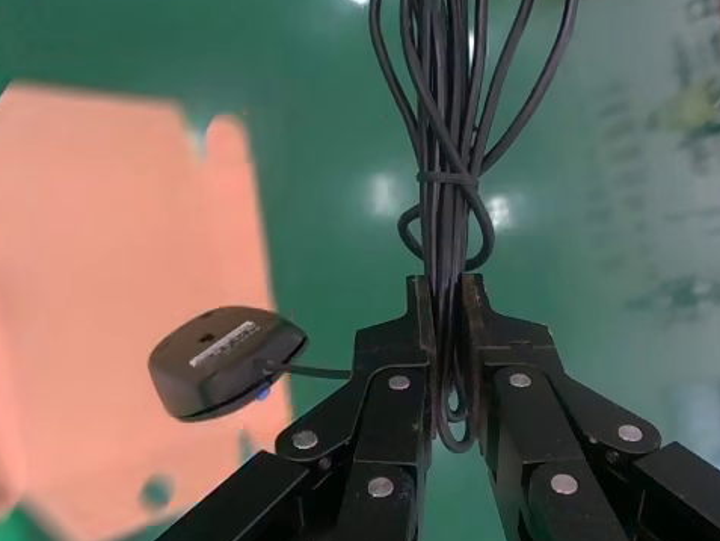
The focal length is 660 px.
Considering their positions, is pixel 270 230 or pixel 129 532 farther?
pixel 270 230

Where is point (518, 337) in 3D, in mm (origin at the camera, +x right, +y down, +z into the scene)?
(32, 14, 131)

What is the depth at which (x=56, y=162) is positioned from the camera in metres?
0.482

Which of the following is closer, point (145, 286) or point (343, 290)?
point (145, 286)

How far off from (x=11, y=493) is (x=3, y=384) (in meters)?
0.068

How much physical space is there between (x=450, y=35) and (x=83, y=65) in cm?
51.0

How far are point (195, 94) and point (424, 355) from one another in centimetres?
58.7

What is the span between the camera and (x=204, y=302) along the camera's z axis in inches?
21.28

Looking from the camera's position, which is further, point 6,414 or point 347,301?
point 347,301

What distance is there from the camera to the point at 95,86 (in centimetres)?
57.6

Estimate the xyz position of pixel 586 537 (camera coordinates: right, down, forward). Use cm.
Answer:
(2.7, 3.2, 7.7)

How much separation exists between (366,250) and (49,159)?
407 mm

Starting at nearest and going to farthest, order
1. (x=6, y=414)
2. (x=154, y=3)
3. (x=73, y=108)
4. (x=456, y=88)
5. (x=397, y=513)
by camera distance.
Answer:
(x=397, y=513)
(x=456, y=88)
(x=6, y=414)
(x=73, y=108)
(x=154, y=3)

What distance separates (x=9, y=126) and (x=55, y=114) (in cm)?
3.3

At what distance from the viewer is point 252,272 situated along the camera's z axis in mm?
583

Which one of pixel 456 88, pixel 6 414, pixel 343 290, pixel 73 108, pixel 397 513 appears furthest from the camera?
pixel 343 290

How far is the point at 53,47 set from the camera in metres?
0.554

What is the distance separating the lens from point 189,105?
64.9 cm

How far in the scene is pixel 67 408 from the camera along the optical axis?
450mm

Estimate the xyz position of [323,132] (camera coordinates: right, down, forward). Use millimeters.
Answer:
(-41, -164, 792)

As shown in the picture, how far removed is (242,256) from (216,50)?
24.1 centimetres

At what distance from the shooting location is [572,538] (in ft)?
0.252

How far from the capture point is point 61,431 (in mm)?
445
